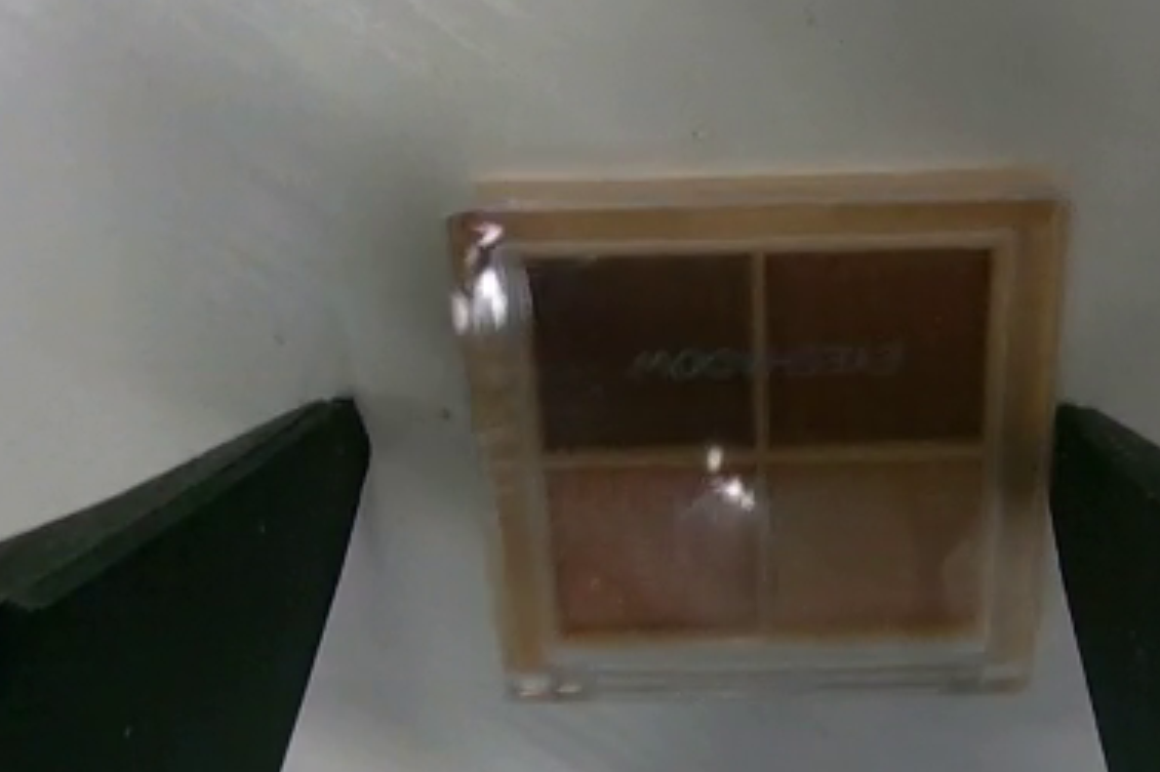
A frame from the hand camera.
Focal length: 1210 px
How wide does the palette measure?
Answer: About 69 millimetres
